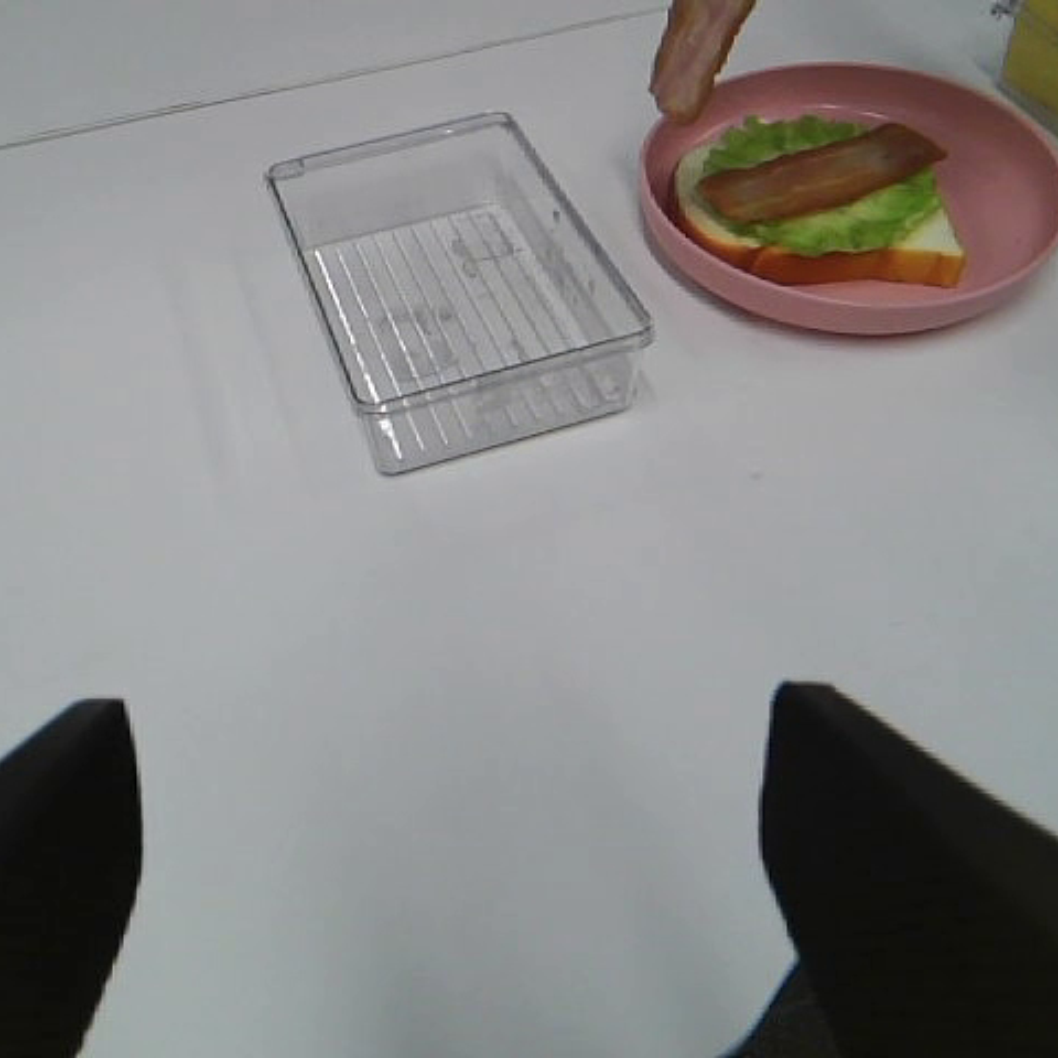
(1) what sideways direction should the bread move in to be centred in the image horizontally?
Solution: Left.
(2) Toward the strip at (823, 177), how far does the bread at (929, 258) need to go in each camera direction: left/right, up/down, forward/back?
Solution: Left: 42 millimetres; up: 46 millimetres; forward: 24 millimetres.
